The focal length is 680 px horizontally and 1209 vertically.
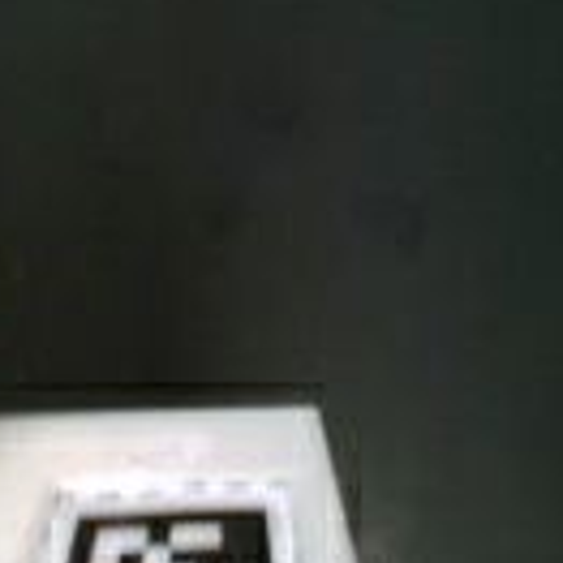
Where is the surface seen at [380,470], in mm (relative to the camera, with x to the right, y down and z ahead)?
(20, 22, 141)

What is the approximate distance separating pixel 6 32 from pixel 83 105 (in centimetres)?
1.5

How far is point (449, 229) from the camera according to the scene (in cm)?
13.5

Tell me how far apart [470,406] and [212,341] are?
2.08 inches

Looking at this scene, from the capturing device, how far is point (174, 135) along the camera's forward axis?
0.415ft

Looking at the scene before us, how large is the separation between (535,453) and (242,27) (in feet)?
0.254

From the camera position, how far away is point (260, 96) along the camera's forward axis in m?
0.127

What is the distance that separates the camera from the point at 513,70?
0.131 m

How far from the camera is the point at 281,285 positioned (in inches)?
5.25

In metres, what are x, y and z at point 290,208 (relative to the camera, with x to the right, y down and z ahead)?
(0.002, -0.008, 0.131)

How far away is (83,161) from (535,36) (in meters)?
0.085

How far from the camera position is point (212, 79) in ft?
0.412

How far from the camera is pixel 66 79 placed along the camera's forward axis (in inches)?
4.84

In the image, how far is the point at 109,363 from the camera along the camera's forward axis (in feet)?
0.433

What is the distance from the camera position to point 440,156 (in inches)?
5.21

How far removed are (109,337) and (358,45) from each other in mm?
57

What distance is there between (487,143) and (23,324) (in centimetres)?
9.1

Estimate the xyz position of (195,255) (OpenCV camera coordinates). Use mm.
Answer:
(-17, -3, 131)
